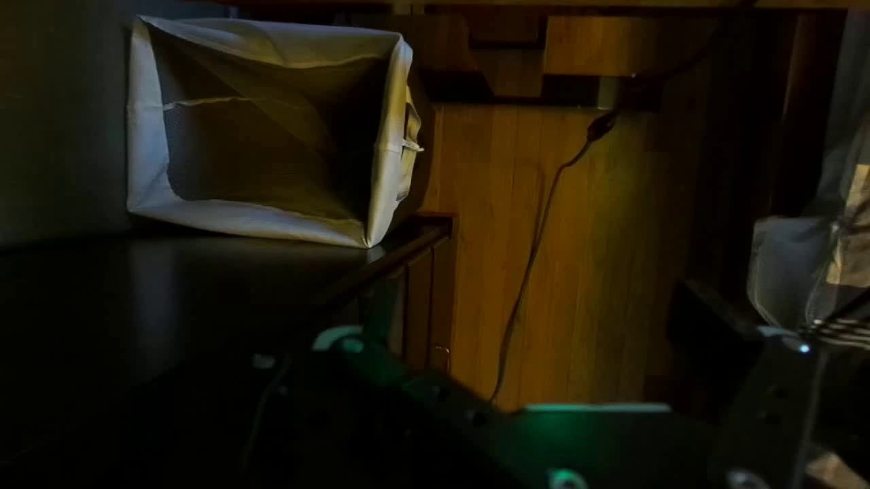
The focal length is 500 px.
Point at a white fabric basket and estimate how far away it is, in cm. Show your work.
Pixel: (385, 156)
Edges: (127, 121), (417, 142)
Size in the image = √((417 - 127)² + (142 - 121)²) = 291 px
Physical size ≈ 47.6 cm
Depth = focal length · physical size / size in the image = 500 · 47.6 / 291 = 81.8 cm
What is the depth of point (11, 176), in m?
0.650
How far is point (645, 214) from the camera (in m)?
1.232
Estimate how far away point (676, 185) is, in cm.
120.3
